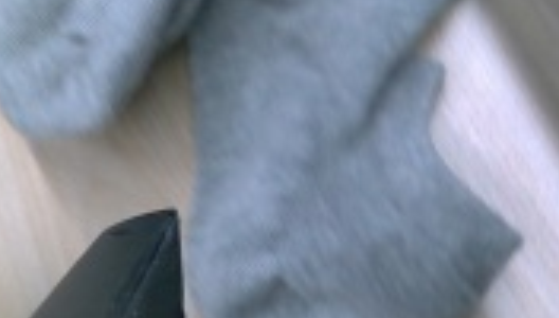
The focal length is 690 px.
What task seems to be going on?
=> The gripper seems to be handling or sorting grey socks.
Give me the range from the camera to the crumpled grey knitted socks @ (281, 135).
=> 170 mm
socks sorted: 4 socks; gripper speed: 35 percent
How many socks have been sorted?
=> 4 socks
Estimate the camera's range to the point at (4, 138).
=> 183 mm
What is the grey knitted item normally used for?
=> Wearing on the foot
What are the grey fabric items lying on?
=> The grey fabric items are on a light wood-look surface.
